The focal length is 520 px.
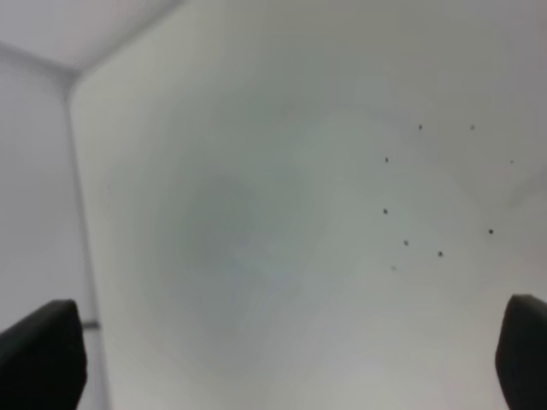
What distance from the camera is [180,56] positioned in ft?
1.637

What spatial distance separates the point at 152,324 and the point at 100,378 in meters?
0.096

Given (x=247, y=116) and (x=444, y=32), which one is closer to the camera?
(x=444, y=32)

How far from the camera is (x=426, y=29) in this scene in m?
0.359

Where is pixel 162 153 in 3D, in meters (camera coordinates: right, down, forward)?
(-0.113, -0.054, 0.507)

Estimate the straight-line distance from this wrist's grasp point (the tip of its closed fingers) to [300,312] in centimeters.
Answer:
28.6

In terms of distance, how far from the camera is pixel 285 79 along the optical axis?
0.427 m

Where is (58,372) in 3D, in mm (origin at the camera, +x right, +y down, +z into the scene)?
(-46, 35, 111)

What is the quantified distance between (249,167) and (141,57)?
0.619ft

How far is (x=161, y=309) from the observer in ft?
1.617

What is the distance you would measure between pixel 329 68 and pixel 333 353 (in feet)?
0.710

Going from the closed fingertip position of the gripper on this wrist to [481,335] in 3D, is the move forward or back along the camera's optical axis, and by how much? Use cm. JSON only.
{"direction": "forward", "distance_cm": 20.5}

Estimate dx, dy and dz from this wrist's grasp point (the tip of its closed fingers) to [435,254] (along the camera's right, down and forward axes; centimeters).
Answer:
(10.1, 0.1, 22.3)

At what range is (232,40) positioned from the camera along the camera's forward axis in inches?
18.20

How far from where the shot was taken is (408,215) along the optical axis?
14.13 inches

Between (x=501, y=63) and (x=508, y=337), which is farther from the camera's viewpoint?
(x=501, y=63)

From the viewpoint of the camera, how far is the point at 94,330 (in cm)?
54.8

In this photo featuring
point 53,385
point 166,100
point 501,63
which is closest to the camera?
point 53,385

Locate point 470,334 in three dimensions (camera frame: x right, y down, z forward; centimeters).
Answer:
(12.2, 8.0, 33.2)

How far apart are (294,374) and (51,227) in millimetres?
314

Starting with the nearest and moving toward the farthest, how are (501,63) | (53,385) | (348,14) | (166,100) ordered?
(53,385)
(501,63)
(348,14)
(166,100)

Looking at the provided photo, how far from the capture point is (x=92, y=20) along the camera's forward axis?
1.694 ft

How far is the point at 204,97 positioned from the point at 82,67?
19.2cm

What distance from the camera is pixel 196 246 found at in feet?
1.551

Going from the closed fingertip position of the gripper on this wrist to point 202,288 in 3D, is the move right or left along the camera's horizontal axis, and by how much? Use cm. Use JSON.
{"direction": "left", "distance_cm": 7.1}

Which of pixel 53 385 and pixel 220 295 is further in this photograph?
pixel 220 295

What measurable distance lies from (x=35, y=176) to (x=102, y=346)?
0.192 m
